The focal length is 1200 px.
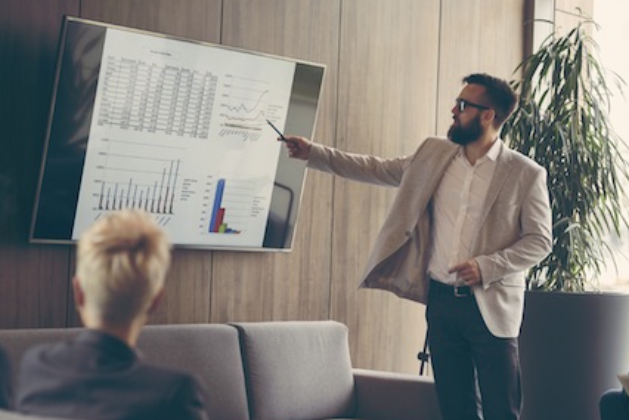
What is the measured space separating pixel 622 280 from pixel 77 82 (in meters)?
3.38

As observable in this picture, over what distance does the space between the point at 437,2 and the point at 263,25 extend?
129 centimetres

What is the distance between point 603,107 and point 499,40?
698 mm

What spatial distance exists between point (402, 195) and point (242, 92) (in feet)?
2.83

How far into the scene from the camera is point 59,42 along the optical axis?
14.8 ft

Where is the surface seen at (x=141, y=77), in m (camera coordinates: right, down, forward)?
(-0.69, -0.52, 4.82)

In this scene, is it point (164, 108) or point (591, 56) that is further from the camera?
point (591, 56)

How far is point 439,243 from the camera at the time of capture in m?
4.77

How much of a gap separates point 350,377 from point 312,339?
28cm

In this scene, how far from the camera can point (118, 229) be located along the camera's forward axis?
220 cm

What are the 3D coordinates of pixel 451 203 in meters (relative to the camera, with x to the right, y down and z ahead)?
(0.55, -0.03, 4.81)

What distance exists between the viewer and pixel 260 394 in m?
5.01

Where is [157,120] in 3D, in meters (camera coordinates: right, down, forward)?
(-0.63, -0.36, 4.87)

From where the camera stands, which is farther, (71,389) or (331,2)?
(331,2)

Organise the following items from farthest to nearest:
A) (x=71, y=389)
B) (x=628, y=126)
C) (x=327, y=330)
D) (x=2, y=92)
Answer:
(x=628, y=126) > (x=327, y=330) > (x=2, y=92) > (x=71, y=389)

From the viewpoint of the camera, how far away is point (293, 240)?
18.2ft

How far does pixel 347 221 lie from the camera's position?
584 centimetres

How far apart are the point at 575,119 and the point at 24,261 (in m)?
2.83

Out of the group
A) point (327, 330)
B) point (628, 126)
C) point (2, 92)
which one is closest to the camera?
point (2, 92)

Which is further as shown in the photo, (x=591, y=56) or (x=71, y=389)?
(x=591, y=56)

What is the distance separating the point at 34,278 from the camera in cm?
461

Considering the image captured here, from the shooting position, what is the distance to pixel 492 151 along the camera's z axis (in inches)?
190

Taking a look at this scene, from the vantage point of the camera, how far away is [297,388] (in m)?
5.16
